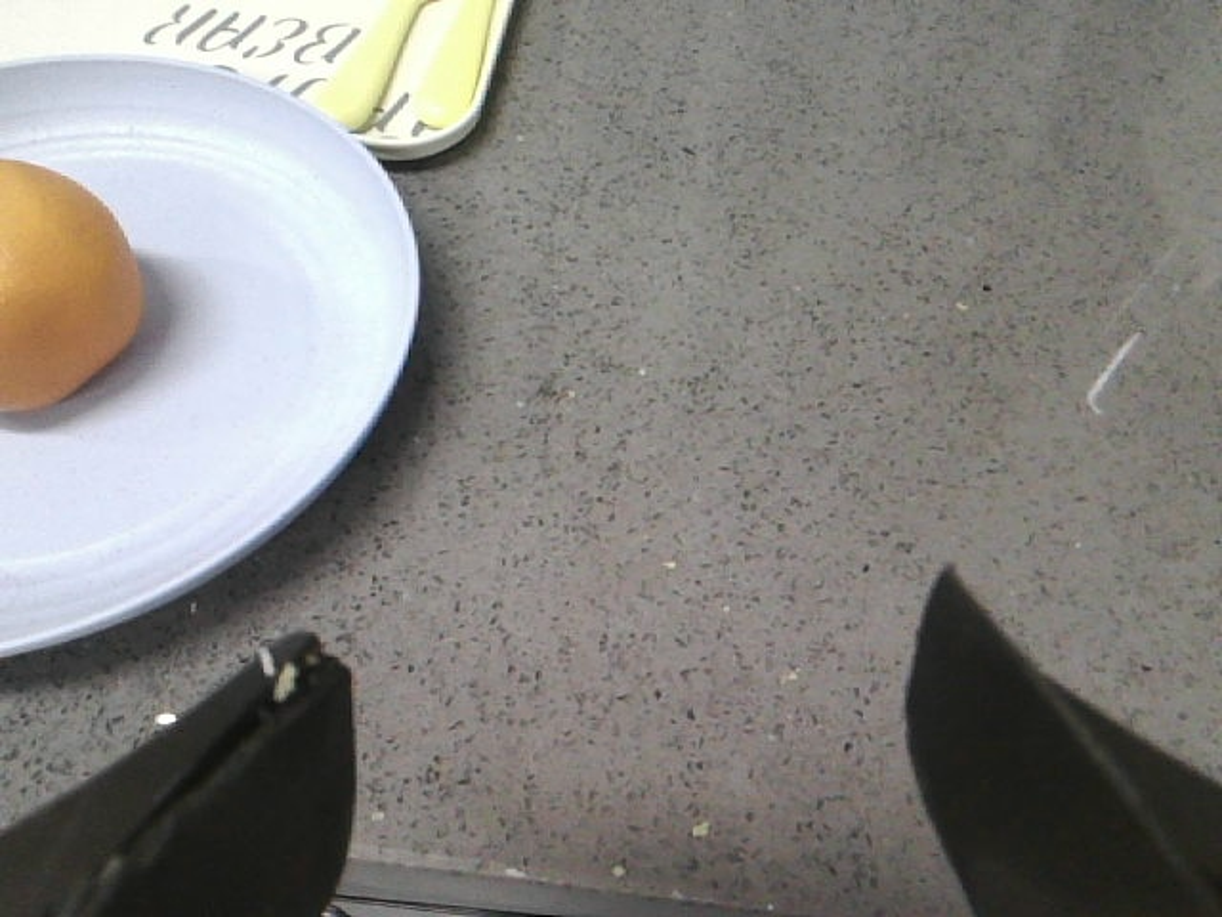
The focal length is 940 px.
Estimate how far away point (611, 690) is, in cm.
25.4
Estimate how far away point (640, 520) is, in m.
0.283
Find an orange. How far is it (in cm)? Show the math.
Pixel: (58, 287)
Edge pixels: (72, 180), (72, 392)
Span in pixels = 392 - 180 = 212 px
True span ≈ 6.0 cm
Distance = focal length · true span / span in pixels = 940 · 6.0 / 212 = 26.6 cm
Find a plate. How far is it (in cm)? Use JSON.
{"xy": [231, 383], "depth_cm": 30.0}
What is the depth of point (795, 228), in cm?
35.6
